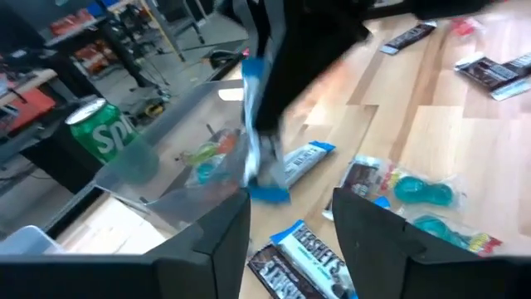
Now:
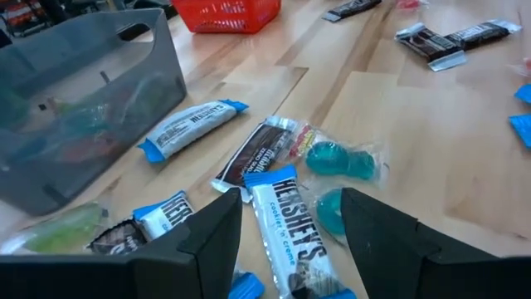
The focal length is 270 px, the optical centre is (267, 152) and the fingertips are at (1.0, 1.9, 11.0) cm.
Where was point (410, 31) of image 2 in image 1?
[469, 61]
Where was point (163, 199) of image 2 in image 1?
[288, 227]
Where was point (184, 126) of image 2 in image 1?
[291, 169]
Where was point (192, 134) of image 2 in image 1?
[298, 174]
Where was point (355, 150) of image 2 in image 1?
[434, 182]
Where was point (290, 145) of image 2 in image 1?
[380, 181]
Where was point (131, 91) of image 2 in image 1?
[235, 141]
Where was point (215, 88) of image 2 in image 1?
[300, 130]
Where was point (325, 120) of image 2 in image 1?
[402, 154]
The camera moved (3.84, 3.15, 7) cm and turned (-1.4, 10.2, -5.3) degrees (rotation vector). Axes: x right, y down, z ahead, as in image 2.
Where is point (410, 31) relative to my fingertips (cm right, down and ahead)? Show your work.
Same point in image 1: (469, 61)
Lens distortion: small
Without the rotation = (469, 61) rotated by (1.4, -10.2, 5.3) degrees = (410, 79)
Shift in y = 79 - 31 = 48 px
Pixels from centre = 79 - 152 = -73 px
Depth = (focal length * move down - pixels from centre * move ahead) / shift = (270 * 3.15 - (-73) * 7) / 48 = (850.5 - (-511)) / 48 = 1361.5 / 48 = 28.4 cm
Right of the camera ≈ 15.2 cm
Down from the camera ≈ -12.8 cm
Offset = (right, down, depth) - fingertips = (15.2, -12.8, 28.4) - (1.0, 1.9, 11.0) = (14.2, -14.7, 17.4) cm
Between the fingers? no
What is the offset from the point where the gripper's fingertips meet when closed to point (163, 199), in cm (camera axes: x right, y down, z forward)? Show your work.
Same point in image 1: (288, 227)
Lens distortion: small
Without the rotation = (288, 227) rotated by (1.4, -10.2, 5.3) degrees = (233, 220)
Shift in x = 233 - 163 = 70 px
Pixels from centre = 233 - 267 = -34 px
Depth = (focal length * move right - pixels from centre * move ahead) / shift = (270 * 3.84 - (-34) * 7) / 70 = (1036.8 - (-238)) / 70 = 1274.8 / 70 = 18.2 cm
Right of the camera = (x - centre x) * depth / focal length = (163 - 267) * 18.2 / 270 = -7.0 cm
Down from the camera = (y - centre y) * depth / focal length = (199 - 152) * 18.2 / 270 = 3.2 cm
Offset = (right, down, depth) - fingertips = (-7.0, 3.2, 18.2) - (1.0, 1.9, 11.0) = (-8.0, 1.3, 7.2) cm
Between the fingers? no
